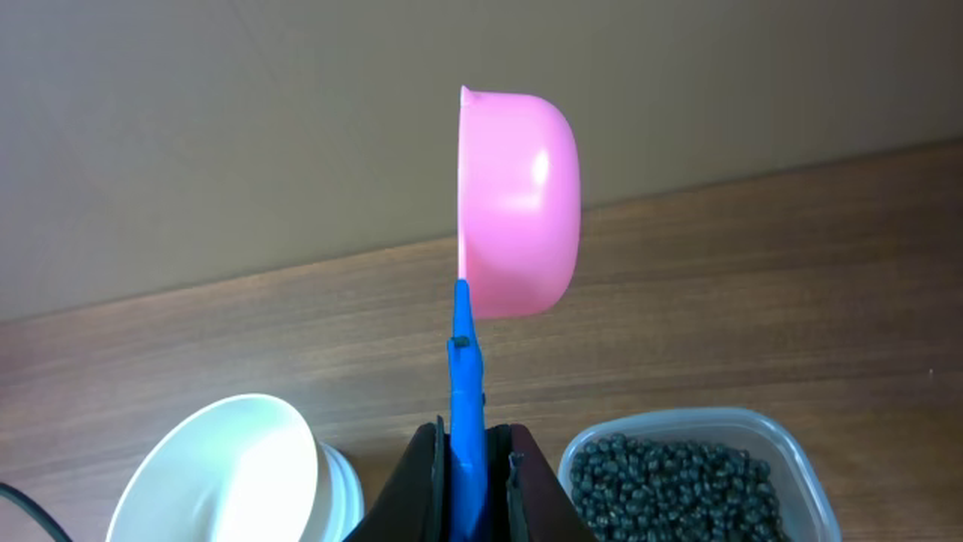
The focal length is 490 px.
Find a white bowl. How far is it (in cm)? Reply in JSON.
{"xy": [232, 482], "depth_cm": 42.6}
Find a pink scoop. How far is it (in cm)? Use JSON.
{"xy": [519, 197], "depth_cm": 13.1}
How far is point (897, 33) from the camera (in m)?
0.441
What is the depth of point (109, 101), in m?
0.477
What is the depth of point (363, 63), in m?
0.454
